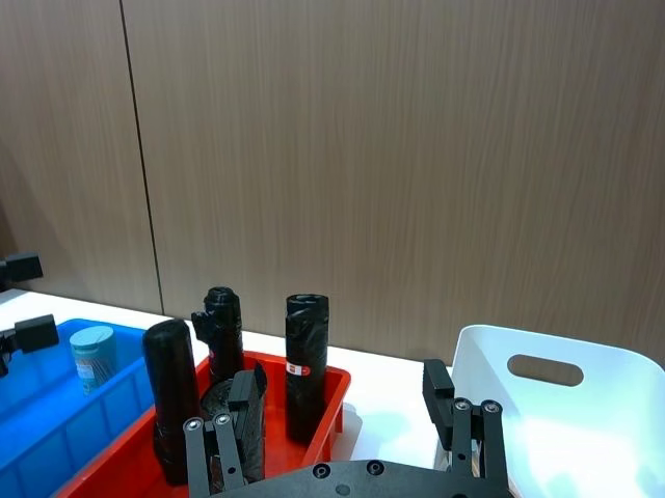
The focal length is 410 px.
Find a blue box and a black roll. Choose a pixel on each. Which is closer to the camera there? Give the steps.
Blue box: pixel (54, 425), depth ≈ 38.3 cm
Black roll: pixel (306, 308), depth ≈ 42.2 cm
Depths: 38.3 < 42.2
Closer to the camera: blue box
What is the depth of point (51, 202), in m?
0.74
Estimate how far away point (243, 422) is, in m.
0.14
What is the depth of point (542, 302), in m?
0.54
